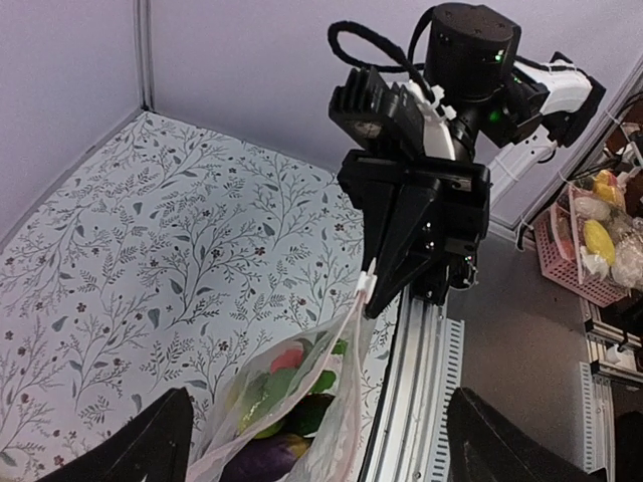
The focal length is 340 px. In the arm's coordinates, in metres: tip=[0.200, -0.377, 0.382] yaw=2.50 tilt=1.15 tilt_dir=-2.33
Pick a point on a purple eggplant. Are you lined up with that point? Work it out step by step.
Purple eggplant: pixel (266, 459)
Going straight down, the gripper lands at: (257, 452)
Offset right in the image ≈ 0.010 m
Offset up in the image ≈ -0.006 m
Image right, in the arm's axes = (cos(yaw), sin(yaw)) = (cos(2.50), sin(2.50)) = (-0.801, 0.598)
Image up, in the arm's axes = (-sin(yaw), cos(yaw)) = (-0.598, -0.801)
Move = offset right × image right + offset up × image up = 0.010 × (-0.801, 0.598) + (-0.006) × (-0.598, -0.801) = (-0.004, 0.011) m
Goal = tip + move = (0.200, -0.377) + (-0.004, 0.011) = (0.196, -0.366) m
Length of the move = √((-0.004)² + 0.011²) = 0.012 m
Lined up (within 0.02 m)? 0.012 < 0.02, so yes
